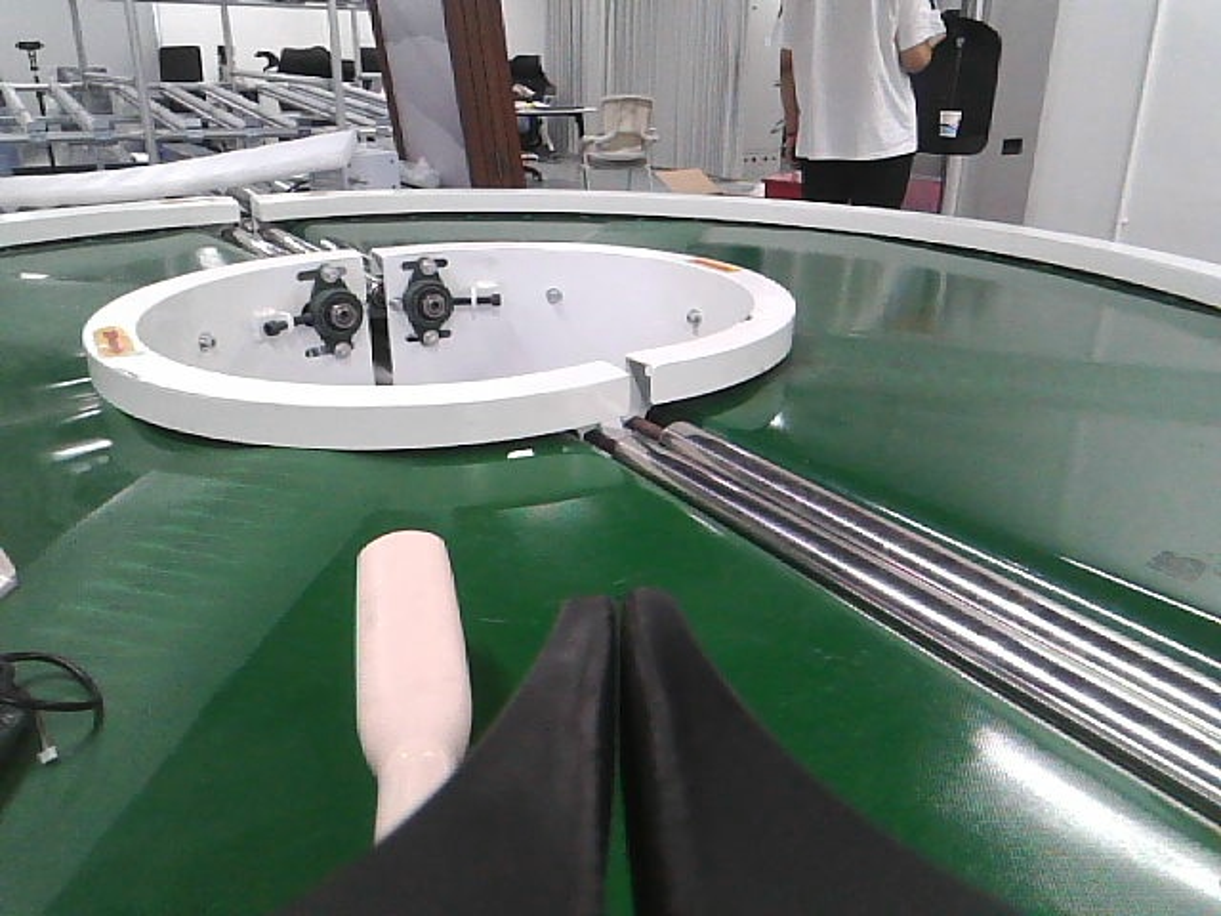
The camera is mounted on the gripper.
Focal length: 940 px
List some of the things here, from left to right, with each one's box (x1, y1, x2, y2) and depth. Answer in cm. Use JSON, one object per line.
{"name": "black cable", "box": [0, 653, 105, 718], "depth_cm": 38.4}
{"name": "pale pink plastic stick", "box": [357, 531, 471, 842], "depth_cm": 31.6}
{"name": "silver metal rod", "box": [609, 435, 1221, 819], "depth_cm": 36.3}
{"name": "silver metal rod", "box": [660, 422, 1221, 744], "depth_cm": 41.8}

